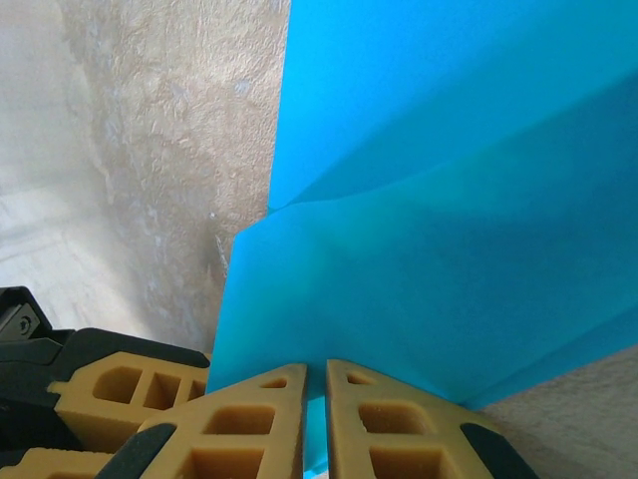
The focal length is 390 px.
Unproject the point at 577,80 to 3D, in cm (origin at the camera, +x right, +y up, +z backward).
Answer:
(3.0, 1.8, -4.5)

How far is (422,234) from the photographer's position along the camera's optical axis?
63mm

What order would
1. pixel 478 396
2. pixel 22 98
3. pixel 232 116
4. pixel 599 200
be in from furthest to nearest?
1. pixel 22 98
2. pixel 232 116
3. pixel 478 396
4. pixel 599 200

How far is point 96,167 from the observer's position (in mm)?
152

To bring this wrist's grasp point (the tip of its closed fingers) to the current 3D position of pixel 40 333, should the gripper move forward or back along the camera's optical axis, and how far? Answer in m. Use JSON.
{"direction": "forward", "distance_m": 0.039}

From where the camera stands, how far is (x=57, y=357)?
106 millimetres

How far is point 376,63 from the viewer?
2.36 inches

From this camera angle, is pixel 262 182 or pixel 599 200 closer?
pixel 599 200

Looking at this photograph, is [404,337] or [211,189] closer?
[404,337]

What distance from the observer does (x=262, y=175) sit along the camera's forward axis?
0.087 m

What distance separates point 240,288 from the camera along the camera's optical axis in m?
0.100

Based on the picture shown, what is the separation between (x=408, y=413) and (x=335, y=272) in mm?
29

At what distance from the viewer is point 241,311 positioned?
10.0 centimetres

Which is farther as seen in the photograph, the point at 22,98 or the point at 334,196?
the point at 22,98

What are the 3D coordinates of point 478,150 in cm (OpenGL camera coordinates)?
(2.2, 1.2, -5.4)

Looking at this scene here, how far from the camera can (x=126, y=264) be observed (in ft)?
0.537

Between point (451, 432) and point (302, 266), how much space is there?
4.2cm

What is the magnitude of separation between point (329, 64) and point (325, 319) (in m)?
0.051

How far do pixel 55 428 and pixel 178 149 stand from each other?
79mm

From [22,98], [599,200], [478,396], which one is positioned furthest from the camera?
[22,98]

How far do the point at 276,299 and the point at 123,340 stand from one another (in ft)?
0.182

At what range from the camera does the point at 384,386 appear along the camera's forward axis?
0.252 feet

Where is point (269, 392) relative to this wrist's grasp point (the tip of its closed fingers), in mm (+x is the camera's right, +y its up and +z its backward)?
(-10, 4, 19)

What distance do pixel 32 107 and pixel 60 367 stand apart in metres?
0.139

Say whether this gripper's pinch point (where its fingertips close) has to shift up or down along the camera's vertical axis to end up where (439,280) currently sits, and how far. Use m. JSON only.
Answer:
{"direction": "up", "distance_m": 0.027}

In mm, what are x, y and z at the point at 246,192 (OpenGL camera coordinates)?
(-17, 11, -93)

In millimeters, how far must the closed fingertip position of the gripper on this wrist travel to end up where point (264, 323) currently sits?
19
